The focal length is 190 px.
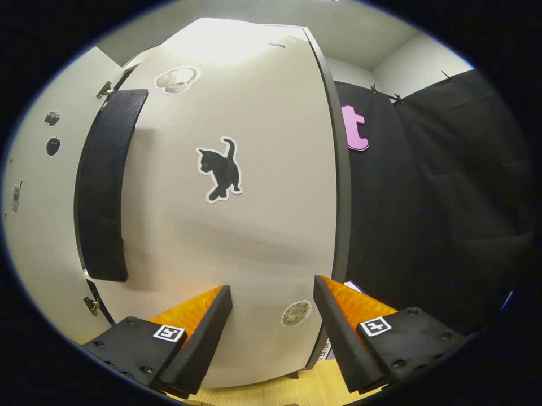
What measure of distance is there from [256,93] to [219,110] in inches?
1.97

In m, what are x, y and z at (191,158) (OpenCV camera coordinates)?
(-0.067, -0.043, 0.138)

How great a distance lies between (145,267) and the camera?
11.7 centimetres

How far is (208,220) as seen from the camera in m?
0.14

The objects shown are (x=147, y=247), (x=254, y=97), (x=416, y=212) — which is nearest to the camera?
(x=147, y=247)

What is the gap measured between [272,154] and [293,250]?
4.12 inches

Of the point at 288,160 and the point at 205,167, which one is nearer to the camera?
the point at 205,167

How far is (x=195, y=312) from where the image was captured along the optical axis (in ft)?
0.29

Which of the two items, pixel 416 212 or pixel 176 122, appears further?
pixel 416 212

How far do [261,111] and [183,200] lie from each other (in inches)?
4.93

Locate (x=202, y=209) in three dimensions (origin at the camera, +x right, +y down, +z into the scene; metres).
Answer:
(-0.055, 0.006, 0.139)

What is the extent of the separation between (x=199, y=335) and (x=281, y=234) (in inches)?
4.60

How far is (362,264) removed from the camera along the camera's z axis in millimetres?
683

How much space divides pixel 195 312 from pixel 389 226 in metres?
0.86

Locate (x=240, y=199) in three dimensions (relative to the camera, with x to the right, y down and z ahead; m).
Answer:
(-0.025, -0.003, 0.151)

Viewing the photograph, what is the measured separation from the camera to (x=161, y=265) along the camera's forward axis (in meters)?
0.12

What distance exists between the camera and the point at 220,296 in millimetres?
118

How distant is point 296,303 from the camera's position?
162 mm

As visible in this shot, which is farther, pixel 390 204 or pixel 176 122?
pixel 390 204

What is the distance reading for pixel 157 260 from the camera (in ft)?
0.40

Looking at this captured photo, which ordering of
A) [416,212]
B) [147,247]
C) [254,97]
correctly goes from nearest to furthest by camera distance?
[147,247]
[254,97]
[416,212]

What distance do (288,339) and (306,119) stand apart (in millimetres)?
294

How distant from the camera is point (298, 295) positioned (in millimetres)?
163
